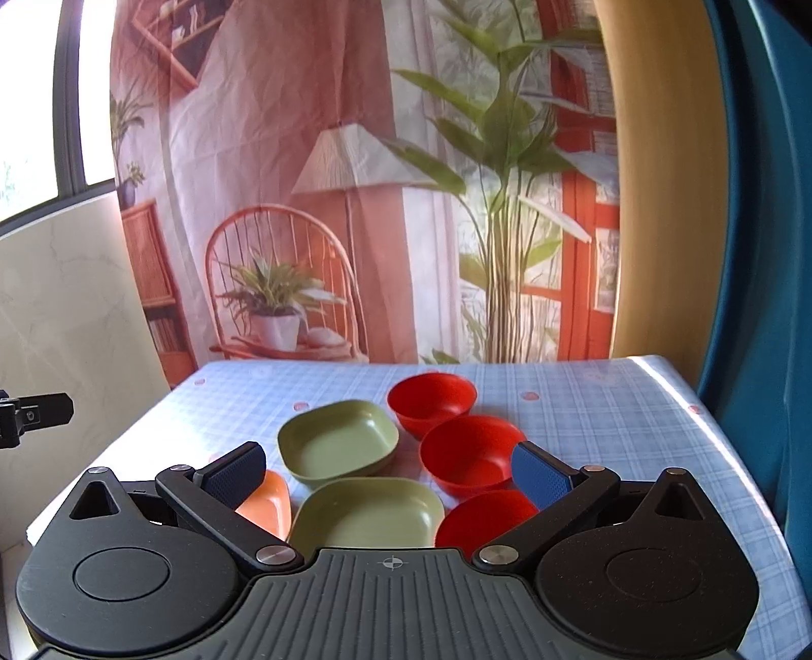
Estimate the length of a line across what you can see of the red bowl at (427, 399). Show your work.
Real size ≈ 11.1 cm
Edge pixels: (397, 417), (466, 379)
Size in pixels = √((466 - 397)² + (417 - 379)²) = 79 px
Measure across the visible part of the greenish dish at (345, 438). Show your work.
Real size ≈ 15.5 cm
Edge pixels: (280, 456), (396, 427)
Size in pixels = √((396 - 280)² + (456 - 427)²) = 120 px
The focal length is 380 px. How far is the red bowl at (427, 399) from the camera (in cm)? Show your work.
Depth = focal length × real size / size in pixels = 380 × 11.1 / 79 = 53.4 cm
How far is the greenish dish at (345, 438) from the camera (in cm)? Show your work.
Depth = focal length × real size / size in pixels = 380 × 15.5 / 120 = 49.1 cm
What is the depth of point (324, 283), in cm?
79.2
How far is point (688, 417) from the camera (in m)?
0.426
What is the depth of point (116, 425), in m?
1.106
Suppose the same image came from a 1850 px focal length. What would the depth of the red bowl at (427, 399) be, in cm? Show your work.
Depth = focal length × real size / size in pixels = 1850 × 11.1 / 79 = 259.9 cm
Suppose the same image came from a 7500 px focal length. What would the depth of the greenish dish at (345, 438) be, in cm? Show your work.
Depth = focal length × real size / size in pixels = 7500 × 15.5 / 120 = 968.8 cm
